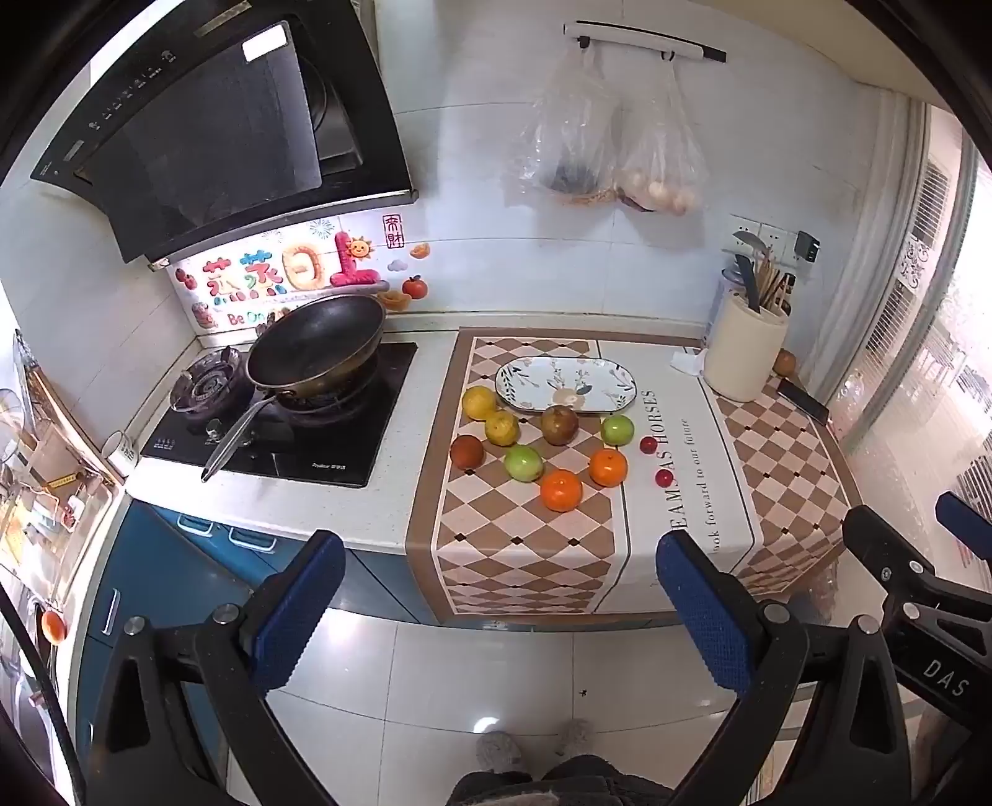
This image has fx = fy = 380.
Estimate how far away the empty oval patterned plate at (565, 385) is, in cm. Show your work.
Physical size ≈ 28.6 cm
Edge pixels: (495, 384), (636, 385)
Size in the image = √((636 − 495)² + (385 − 384)²) = 141 px
Distance from the camera = focal length × physical size / size in the image = 380 × 28.6 / 141 = 77.1 cm
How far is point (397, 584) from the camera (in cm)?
70.3
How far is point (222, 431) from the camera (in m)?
0.686
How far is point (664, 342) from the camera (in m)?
0.871
